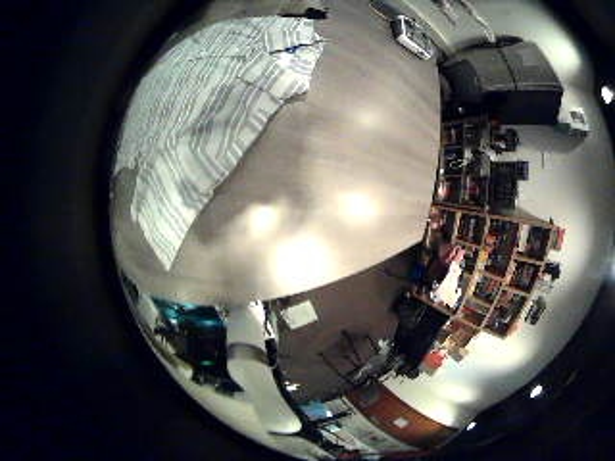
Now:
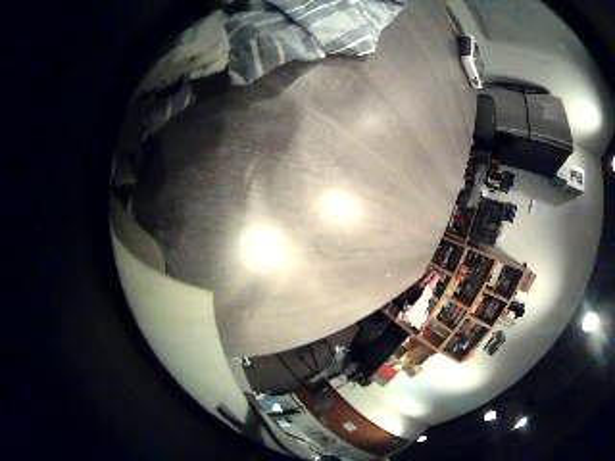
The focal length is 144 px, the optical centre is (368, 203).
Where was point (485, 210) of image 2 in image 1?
[497, 174]
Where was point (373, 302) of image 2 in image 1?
[363, 255]
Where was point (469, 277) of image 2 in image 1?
[498, 246]
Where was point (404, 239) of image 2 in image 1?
[372, 195]
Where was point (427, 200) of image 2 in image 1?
[388, 163]
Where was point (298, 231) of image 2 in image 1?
[282, 189]
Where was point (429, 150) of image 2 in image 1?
[372, 124]
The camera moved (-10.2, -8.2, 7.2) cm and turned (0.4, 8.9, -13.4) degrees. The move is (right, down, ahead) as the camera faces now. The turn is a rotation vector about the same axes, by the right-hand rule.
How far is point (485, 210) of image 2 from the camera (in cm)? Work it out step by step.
Same point in image 1: (497, 174)
Lens distortion: too large to triangulate
Depth by eye ~ 151.2 cm
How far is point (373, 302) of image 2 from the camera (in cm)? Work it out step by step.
Same point in image 1: (363, 255)
Lens distortion: too large to triangulate
Depth by eye ~ 25.3 cm
